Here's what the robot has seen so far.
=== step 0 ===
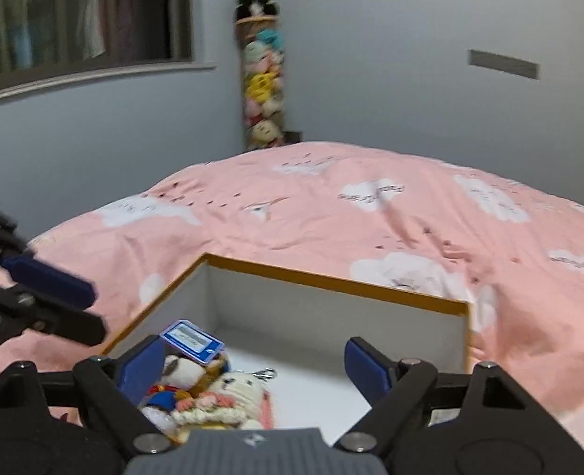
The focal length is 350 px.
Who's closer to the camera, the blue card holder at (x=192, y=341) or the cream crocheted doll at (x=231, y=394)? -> The cream crocheted doll.
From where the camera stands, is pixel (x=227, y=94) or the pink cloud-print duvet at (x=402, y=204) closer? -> The pink cloud-print duvet at (x=402, y=204).
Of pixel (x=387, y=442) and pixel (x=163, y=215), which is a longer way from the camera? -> Pixel (x=163, y=215).
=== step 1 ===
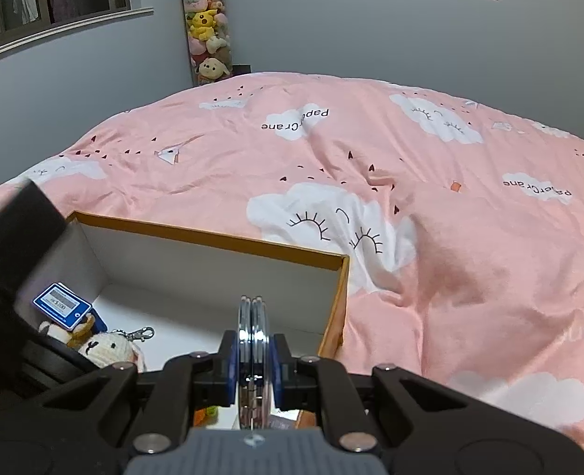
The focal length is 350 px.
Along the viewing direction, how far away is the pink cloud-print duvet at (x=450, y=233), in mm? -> 340 millimetres.
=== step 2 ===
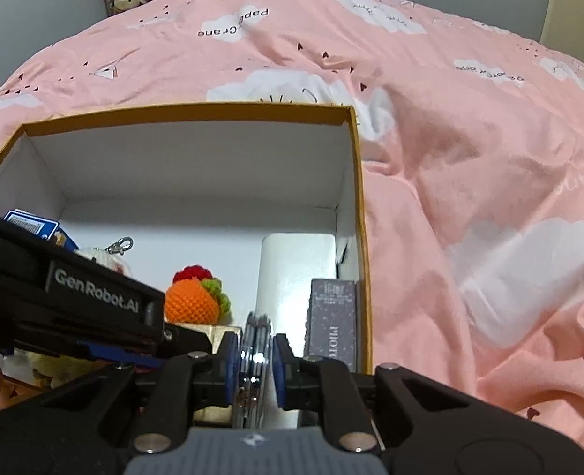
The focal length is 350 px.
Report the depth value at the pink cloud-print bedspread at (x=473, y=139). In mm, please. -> 286 millimetres.
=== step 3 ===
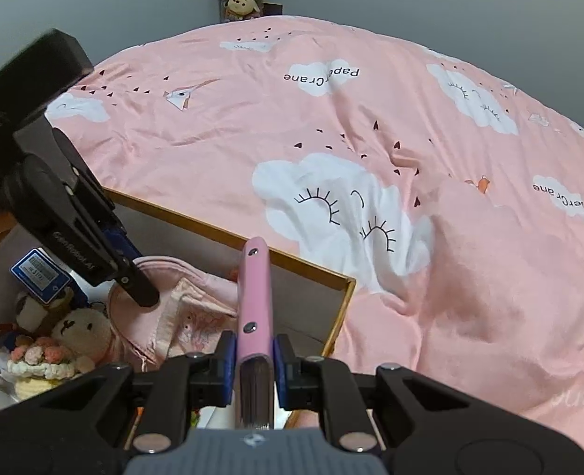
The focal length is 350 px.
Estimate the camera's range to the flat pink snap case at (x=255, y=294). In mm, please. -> 148 millimetres.
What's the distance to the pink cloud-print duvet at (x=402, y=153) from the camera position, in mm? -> 488 millimetres.
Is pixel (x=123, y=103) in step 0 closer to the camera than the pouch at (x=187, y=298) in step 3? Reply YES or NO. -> NO.
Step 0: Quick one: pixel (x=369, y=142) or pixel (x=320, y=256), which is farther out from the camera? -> Pixel (x=369, y=142).
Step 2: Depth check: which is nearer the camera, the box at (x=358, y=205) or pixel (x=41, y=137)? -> The box at (x=358, y=205).
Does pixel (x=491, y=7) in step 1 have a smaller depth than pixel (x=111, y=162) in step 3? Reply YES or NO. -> NO.
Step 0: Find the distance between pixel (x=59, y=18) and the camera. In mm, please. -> 1126 millimetres.
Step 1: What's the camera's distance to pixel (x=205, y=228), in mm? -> 454 millimetres.
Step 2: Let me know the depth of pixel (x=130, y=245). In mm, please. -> 297 millimetres.
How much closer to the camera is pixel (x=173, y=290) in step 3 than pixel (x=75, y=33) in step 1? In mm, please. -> 985 millimetres.
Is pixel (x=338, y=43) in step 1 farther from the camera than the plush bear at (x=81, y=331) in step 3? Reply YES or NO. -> YES.
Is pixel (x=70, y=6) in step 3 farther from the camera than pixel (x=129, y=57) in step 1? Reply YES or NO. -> NO.
